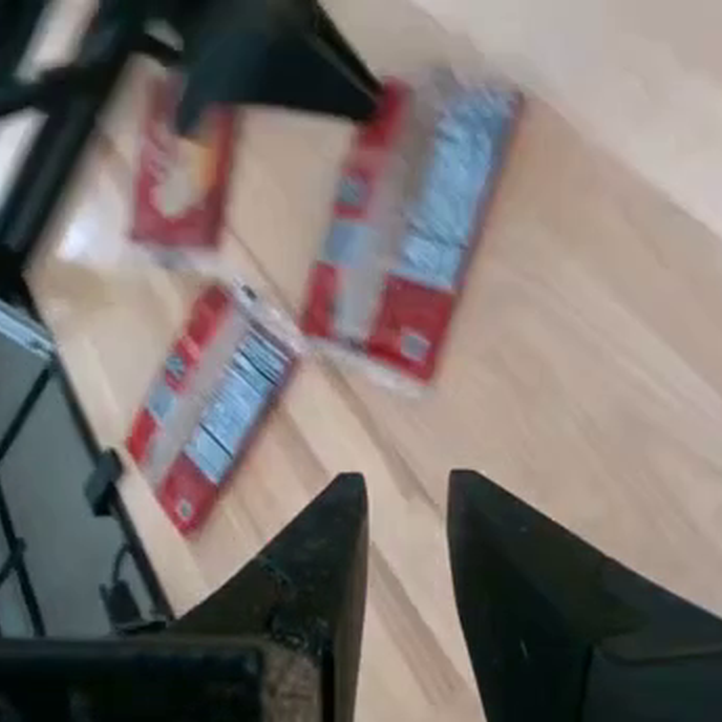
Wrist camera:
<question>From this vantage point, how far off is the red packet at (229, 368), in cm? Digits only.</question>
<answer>46.3</answer>
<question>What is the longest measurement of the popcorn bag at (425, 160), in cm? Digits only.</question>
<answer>17.0</answer>
